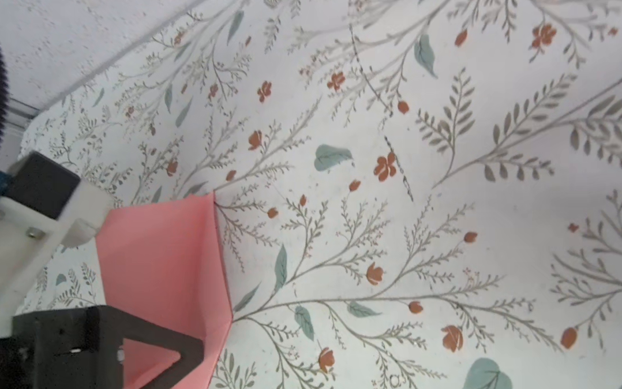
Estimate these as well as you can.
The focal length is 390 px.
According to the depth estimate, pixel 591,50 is 16.6 centimetres from the camera.
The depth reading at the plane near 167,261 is 30.5 centimetres.
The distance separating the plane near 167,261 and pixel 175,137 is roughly 13.5 centimetres.
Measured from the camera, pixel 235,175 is 32.4 centimetres away.
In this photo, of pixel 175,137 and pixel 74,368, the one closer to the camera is pixel 74,368.
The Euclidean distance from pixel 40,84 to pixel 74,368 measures 59.3 centimetres.
